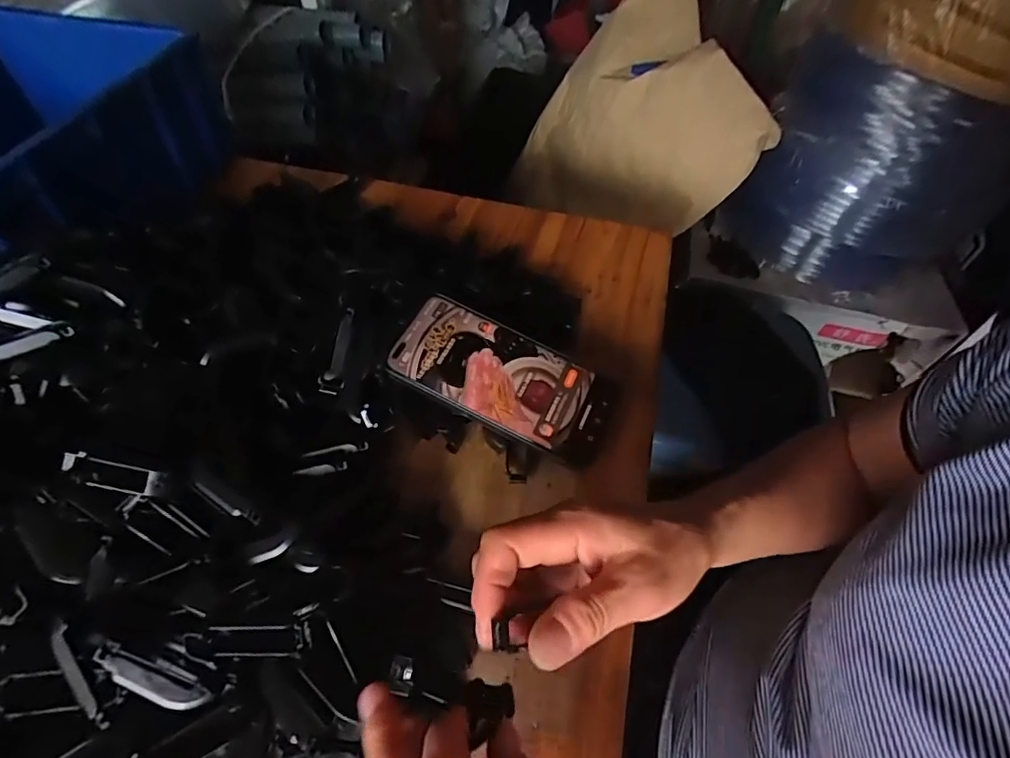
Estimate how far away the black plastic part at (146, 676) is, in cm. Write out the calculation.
Opposite edges: (96, 650), (206, 704)
True span parallel to the image plane ≈ 5.6 cm
Apparent span = √((206 - 96)² + (704 - 650)²) = 123 px
Focal length ≈ 510 px
Depth = focal length × true span / apparent span = 510 × 5.6 / 123 = 23.2 cm
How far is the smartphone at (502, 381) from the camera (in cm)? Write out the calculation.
Opposite edges: (400, 334), (605, 436)
True span parallel to the image plane ≈ 16.6 cm
Apparent span = √((605 - 400)² + (436 - 334)²) = 229 px
Depth = focal length × true span / apparent span = 510 × 16.6 / 229 = 37.0 cm
